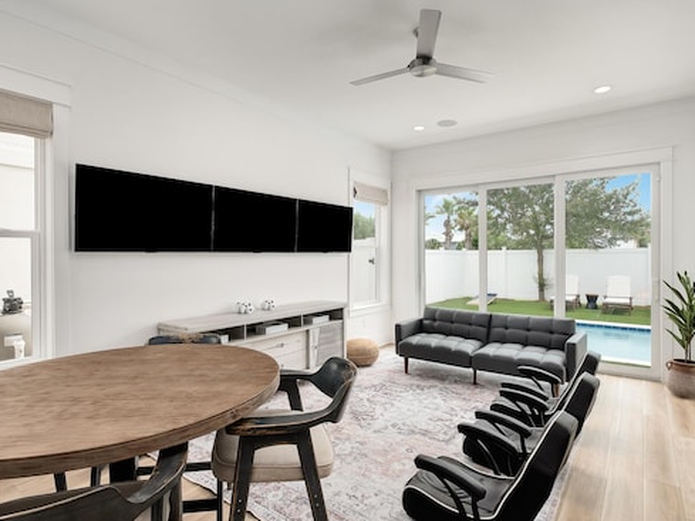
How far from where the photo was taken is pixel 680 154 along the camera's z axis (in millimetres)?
4285

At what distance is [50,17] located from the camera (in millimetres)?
2829

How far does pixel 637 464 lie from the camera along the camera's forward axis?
8.57 ft

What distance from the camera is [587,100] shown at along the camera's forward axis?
431cm

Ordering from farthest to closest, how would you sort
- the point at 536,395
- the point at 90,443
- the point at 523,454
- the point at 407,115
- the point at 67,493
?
the point at 407,115, the point at 536,395, the point at 523,454, the point at 67,493, the point at 90,443

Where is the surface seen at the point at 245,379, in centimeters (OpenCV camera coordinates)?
(-37, 44, 154)

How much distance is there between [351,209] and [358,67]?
2.06 m

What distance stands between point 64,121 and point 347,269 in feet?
11.2

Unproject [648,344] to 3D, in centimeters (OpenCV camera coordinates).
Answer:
(329, 91, 451)

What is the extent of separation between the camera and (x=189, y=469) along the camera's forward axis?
1.92 m

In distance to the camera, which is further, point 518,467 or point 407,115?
point 407,115

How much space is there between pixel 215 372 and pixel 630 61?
4.01 meters

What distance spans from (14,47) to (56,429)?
2.71 metres

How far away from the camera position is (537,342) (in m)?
4.37

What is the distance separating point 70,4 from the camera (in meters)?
2.78

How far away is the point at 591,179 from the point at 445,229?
191 centimetres

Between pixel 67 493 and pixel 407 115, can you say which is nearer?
pixel 67 493

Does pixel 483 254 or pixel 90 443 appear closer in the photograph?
pixel 90 443

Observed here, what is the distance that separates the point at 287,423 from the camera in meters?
1.42

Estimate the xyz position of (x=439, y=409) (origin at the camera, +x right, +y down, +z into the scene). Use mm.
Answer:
(796, 1281, 3577)

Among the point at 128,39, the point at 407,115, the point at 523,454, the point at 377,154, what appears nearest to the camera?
the point at 523,454

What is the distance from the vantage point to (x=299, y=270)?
15.8 ft

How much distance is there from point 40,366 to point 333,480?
63.5 inches
